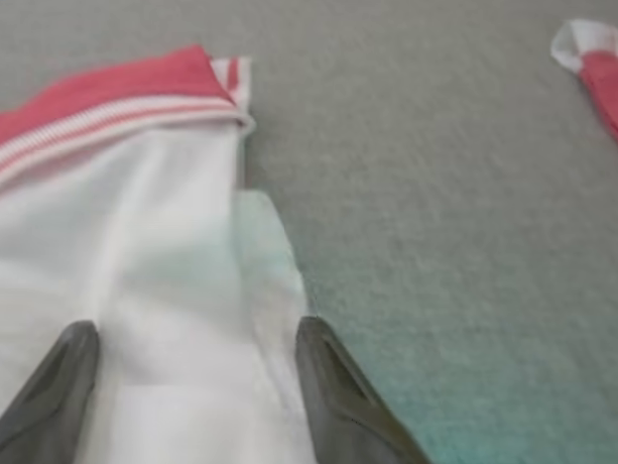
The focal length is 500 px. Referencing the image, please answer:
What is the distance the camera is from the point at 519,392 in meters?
0.104

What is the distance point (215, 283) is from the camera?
9.9 centimetres

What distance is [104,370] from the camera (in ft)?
0.290

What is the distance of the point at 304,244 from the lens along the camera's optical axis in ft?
0.409

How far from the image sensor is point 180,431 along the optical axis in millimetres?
82

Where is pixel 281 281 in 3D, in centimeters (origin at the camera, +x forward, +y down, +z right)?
(11.1, 1.1, -0.6)

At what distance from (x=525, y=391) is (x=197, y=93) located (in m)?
0.100

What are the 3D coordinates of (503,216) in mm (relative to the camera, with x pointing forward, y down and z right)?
(137, -3, 46)

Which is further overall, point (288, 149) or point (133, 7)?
point (133, 7)

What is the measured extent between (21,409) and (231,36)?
0.556ft

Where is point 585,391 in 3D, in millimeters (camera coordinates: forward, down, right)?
(106, 31, 52)

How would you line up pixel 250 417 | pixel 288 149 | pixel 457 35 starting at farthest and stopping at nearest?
pixel 457 35, pixel 288 149, pixel 250 417

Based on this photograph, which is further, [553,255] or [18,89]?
[18,89]

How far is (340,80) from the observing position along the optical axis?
0.590 ft

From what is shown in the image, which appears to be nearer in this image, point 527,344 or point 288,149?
point 527,344

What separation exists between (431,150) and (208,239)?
0.258 ft

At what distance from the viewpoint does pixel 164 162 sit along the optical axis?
113 millimetres

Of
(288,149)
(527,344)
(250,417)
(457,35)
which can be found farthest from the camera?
(457,35)

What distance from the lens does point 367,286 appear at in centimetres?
11.8

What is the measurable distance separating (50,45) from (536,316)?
19.4cm

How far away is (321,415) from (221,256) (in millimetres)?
37

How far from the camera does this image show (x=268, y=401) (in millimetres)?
89

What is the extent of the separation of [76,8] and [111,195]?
16.4cm
